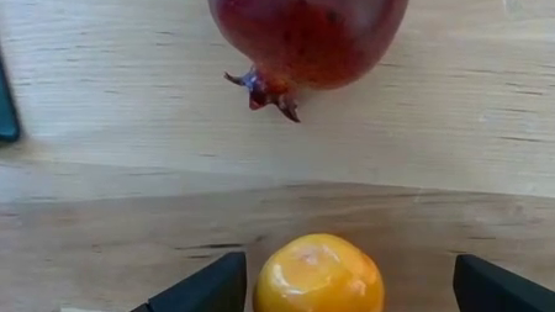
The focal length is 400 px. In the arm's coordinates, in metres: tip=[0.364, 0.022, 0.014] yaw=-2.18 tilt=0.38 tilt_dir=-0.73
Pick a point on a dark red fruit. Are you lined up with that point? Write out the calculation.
Dark red fruit: pixel (308, 28)
Spot straight below the gripper: (348, 274)
Error right in the picture ≈ -0.011 m
Error up in the picture ≈ 0.054 m
Picture right, in the arm's axes = (cos(yaw), sin(yaw)) = (cos(-2.18), sin(-2.18)) = (-0.572, -0.820)
Picture up, in the arm's axes = (-sin(yaw), cos(yaw)) = (0.820, -0.572)
Move = error right * picture right + error up * picture up = -0.011 * (-0.572, -0.820) + 0.054 * (0.820, -0.572) = (0.051, -0.022) m
New position = tip + move = (0.364, 0.022) + (0.051, -0.022) = (0.415, 0.000) m
Distance to move = sqrt(0.051^2 + (-0.022)^2) = 0.056 m
Lined up (within 0.02 m)? 0.056 >= 0.02, so no
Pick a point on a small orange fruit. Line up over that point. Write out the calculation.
Small orange fruit: pixel (318, 296)
Spot straight below the gripper: (348, 274)
Error right in the picture ≈ -0.009 m
Error up in the picture ≈ -0.003 m
Picture right, in the arm's axes = (cos(yaw), sin(yaw)) = (cos(-2.18), sin(-2.18)) = (-0.572, -0.820)
Picture up, in the arm's axes = (-sin(yaw), cos(yaw)) = (0.820, -0.572)
Move = error right * picture right + error up * picture up = -0.009 * (-0.572, -0.820) + (-0.003) * (0.820, -0.572) = (0.003, 0.009) m
New position = tip + move = (0.364, 0.022) + (0.003, 0.009) = (0.367, 0.031) m
Distance to move = sqrt(0.003^2 + 0.009^2) = 0.009 m
Lined up before moving (within 0.02 m)? 0.009 < 0.02, so yes
